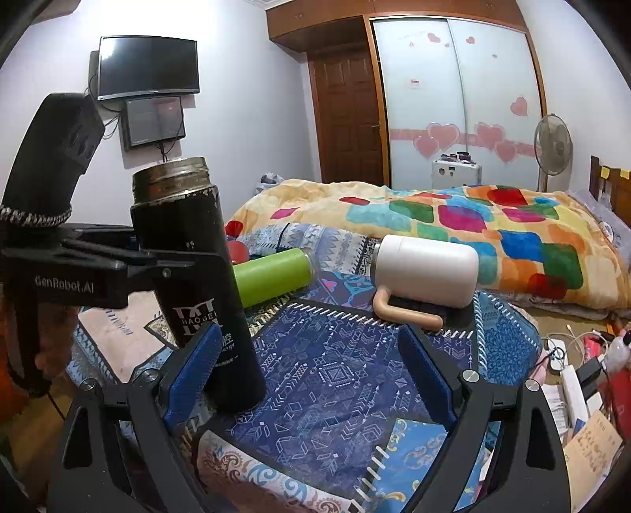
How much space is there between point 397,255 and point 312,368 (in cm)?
17.0

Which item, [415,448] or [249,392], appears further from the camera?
[249,392]

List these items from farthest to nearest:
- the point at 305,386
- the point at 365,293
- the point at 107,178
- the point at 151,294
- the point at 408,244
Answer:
1. the point at 107,178
2. the point at 151,294
3. the point at 365,293
4. the point at 408,244
5. the point at 305,386

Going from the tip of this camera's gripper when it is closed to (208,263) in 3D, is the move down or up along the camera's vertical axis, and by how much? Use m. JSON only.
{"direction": "up", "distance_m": 0.036}

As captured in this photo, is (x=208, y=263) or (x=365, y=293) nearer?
(x=208, y=263)

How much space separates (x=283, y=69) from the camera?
2.047 metres

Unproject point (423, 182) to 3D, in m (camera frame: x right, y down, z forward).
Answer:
(1.002, -0.691, 1.879)

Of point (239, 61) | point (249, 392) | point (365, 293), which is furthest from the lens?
point (239, 61)

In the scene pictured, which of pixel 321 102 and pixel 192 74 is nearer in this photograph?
pixel 192 74

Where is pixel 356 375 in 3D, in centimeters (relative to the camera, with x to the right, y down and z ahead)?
(4.8, 11.3, 22.2)

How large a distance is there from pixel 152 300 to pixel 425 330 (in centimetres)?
45.3

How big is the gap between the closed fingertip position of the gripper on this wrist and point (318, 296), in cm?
23.1

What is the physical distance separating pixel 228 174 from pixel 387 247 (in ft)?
5.573

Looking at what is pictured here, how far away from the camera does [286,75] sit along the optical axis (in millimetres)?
2112

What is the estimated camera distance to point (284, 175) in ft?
7.781

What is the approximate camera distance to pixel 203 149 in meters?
1.450

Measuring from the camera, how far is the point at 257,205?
0.905 metres

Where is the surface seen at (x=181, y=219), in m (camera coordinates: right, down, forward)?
(-0.071, -0.024, 0.123)

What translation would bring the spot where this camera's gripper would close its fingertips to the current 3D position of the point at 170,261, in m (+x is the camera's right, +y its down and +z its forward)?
(-0.075, -0.037, -0.012)

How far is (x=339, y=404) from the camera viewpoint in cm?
19.2

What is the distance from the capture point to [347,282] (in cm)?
38.8

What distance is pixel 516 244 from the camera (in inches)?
19.92

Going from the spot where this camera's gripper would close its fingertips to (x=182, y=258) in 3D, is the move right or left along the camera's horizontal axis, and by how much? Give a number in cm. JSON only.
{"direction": "left", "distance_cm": 7.0}

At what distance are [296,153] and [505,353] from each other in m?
2.654

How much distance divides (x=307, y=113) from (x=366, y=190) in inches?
84.83

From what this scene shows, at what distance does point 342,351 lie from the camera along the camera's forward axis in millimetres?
253

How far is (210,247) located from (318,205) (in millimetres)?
628
